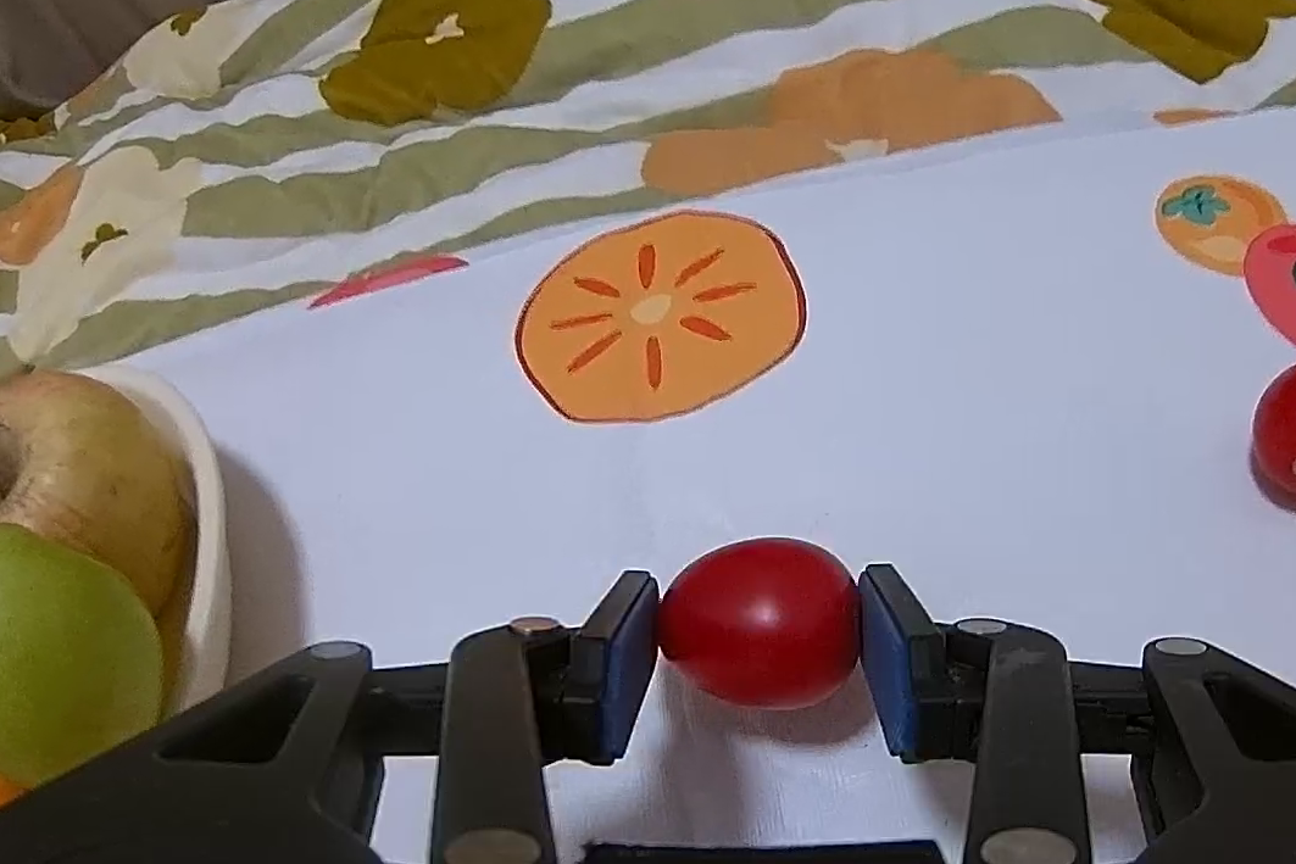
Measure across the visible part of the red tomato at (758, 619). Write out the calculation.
True span: about 2.8 cm
Edge pixels: (758, 539), (758, 707)
Span in pixels = 707 - 539 = 168 px
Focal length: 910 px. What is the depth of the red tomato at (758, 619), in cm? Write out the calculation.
Depth = focal length * true span / span in pixels = 910 * 2.8 / 168 = 15.2 cm
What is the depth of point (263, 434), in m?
0.244
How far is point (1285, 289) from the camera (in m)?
0.224
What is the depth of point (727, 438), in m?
0.218
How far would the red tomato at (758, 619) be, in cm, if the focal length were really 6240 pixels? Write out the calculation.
Depth = focal length * true span / span in pixels = 6240 * 2.8 / 168 = 104.0 cm
